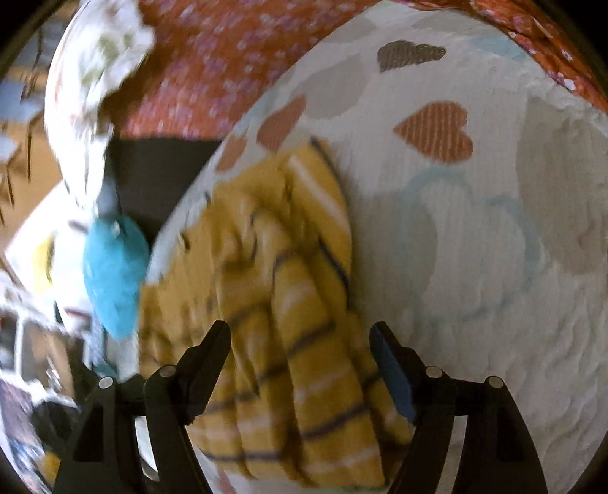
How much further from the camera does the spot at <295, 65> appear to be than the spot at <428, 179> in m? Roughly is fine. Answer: 0.15 meters.
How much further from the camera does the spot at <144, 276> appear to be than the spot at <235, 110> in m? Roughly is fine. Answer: 0.19 meters.
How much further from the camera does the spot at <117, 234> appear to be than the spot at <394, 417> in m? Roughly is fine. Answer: 0.38 meters.
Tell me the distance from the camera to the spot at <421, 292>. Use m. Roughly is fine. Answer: 0.12 meters.
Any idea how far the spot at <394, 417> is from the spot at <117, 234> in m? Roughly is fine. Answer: 0.67 meters.
